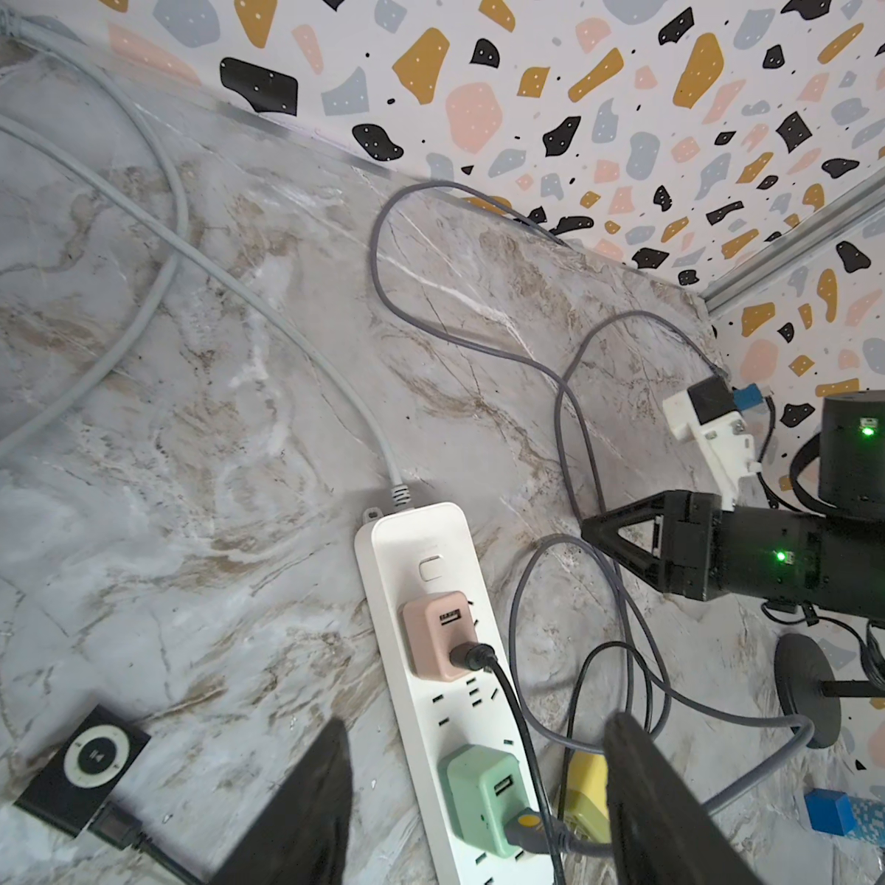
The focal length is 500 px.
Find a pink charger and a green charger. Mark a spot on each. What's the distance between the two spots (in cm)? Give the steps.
Pink charger: pixel (436, 632), depth ≈ 25.7 cm
Green charger: pixel (480, 790), depth ≈ 25.5 cm
Difference across the image ≈ 7.9 cm
Depth difference = 25.7 - 25.5 = 0.2 cm
Distance = √(difference across the image² + depth difference²) = √(7.9² + 0.2²) = 7.9 cm
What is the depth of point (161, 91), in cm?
35.6
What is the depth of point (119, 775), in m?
0.22
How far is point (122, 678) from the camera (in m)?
0.24
